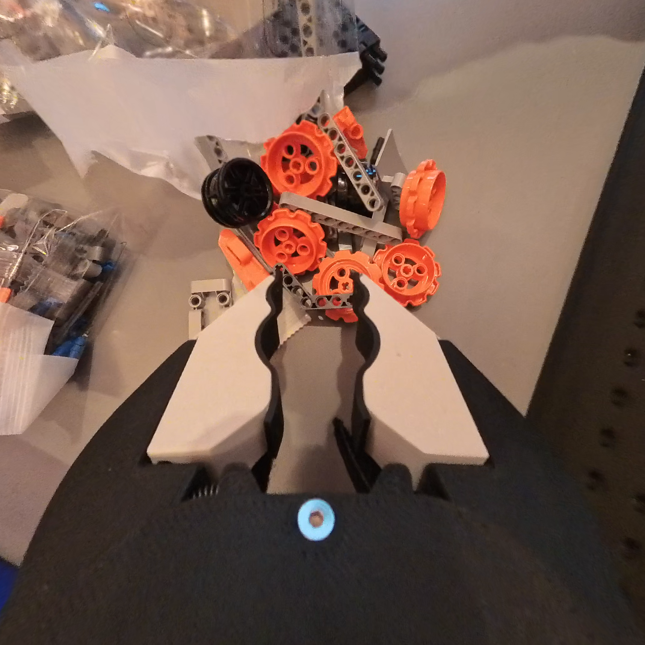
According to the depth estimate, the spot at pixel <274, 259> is 164mm from the camera.
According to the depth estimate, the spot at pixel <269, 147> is 145mm from the camera.
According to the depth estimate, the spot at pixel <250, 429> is 69mm from the camera.
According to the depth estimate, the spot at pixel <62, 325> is 163mm from the camera.
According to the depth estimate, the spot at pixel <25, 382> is 139mm from the camera.
